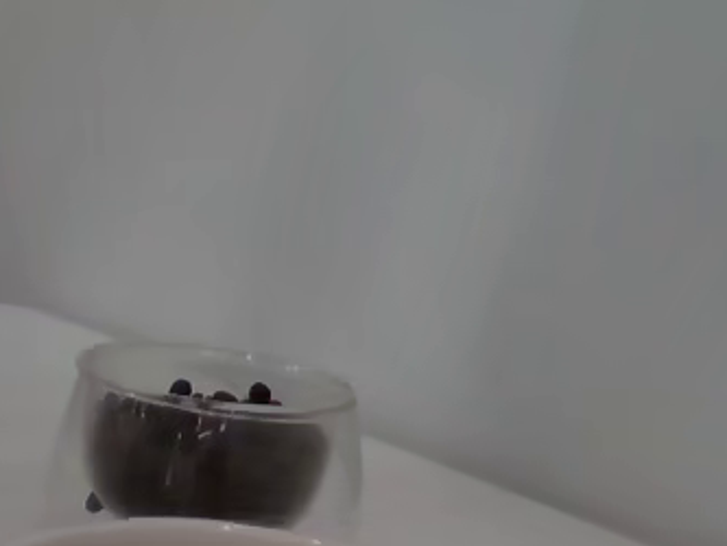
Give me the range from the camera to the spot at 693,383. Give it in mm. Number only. 557
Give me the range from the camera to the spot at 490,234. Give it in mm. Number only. 628
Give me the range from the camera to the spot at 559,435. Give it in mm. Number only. 603
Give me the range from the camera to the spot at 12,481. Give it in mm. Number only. 514
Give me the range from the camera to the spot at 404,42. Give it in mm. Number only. 661
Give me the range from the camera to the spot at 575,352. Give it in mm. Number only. 597
